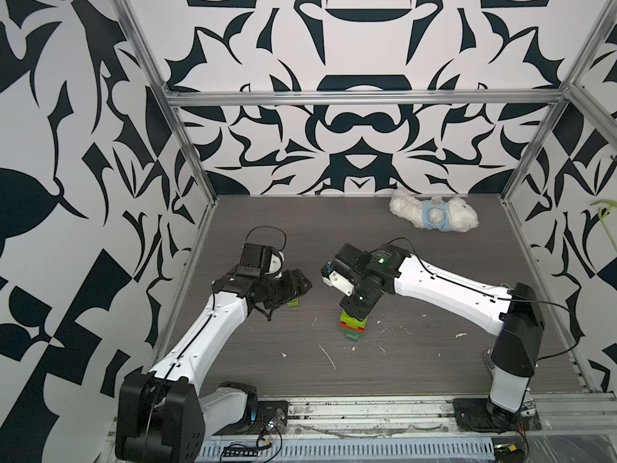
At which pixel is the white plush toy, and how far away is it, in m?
(454, 214), 1.054 m
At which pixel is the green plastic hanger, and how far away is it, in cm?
(602, 211), 80.1 cm
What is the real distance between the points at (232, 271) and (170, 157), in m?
0.597
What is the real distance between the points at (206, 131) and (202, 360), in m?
0.822
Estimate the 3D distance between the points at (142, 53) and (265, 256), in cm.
65.6
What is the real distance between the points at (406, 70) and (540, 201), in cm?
63.9
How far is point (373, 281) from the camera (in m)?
0.550
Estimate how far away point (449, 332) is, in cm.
89.3
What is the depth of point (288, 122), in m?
1.030
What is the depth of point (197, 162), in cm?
112.0
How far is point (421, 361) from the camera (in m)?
0.844
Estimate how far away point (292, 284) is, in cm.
73.8
